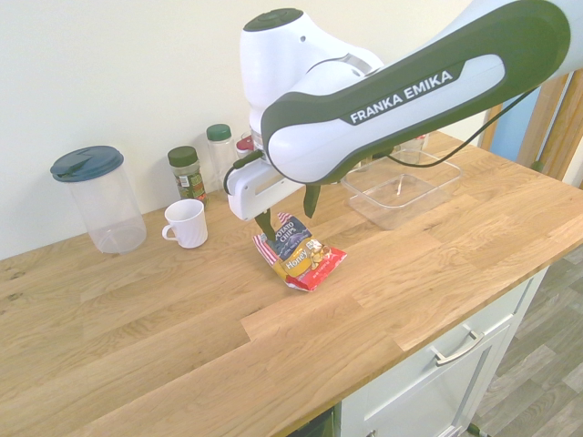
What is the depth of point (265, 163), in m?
0.50
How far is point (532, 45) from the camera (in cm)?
22.8
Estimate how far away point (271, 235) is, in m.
0.60
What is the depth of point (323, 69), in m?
0.37
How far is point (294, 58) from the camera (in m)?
0.39
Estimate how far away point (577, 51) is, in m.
0.24
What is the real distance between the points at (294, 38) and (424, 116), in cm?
17.7
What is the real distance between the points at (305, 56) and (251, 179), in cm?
17.2
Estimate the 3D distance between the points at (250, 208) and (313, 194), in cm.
14.4
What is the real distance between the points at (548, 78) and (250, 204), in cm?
36.2
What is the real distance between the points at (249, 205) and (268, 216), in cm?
6.3
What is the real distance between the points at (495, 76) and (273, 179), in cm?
32.3
